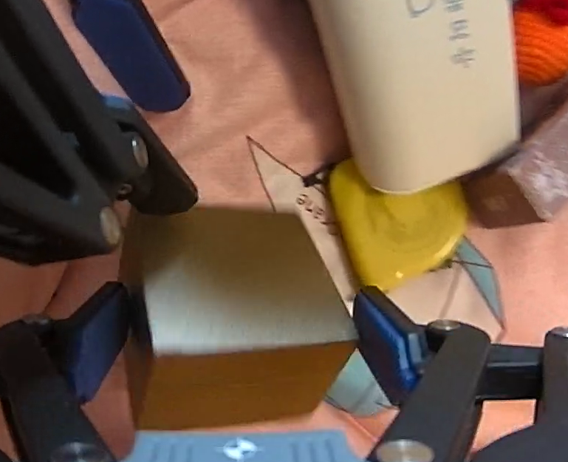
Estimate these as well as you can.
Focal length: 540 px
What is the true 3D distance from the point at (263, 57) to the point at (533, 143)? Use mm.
approx. 104 mm
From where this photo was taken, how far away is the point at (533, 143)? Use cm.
approx. 17.6 cm
